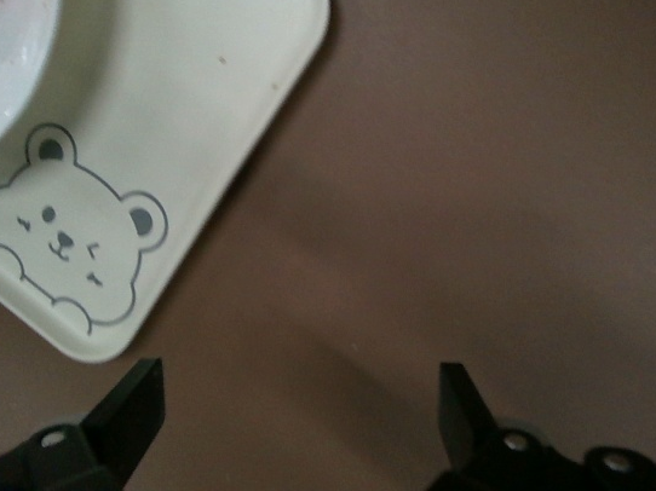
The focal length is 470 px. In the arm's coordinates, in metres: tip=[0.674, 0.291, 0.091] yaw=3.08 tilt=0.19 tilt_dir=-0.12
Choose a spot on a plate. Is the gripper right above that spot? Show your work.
Plate: pixel (3, 1)
Where the gripper would land: (345, 298)
Error right in the image ≈ -0.189 m
Error up in the image ≈ 0.164 m
Image right, in the arm's axes = (cos(yaw), sin(yaw)) = (cos(3.08), sin(3.08)) = (-0.998, 0.062)
Image up, in the arm's axes = (-sin(yaw), cos(yaw)) = (-0.062, -0.998)
Move = error right × image right + error up × image up = -0.189 × (-0.998, 0.062) + 0.164 × (-0.062, -0.998) = (0.178, -0.175) m
New position = tip + move = (0.674, 0.291) + (0.178, -0.175) = (0.852, 0.116) m
Distance to move = √(0.178² + (-0.175)²) = 0.250 m
Lined up (within 0.02 m)? 0.250 ≥ 0.02, so no
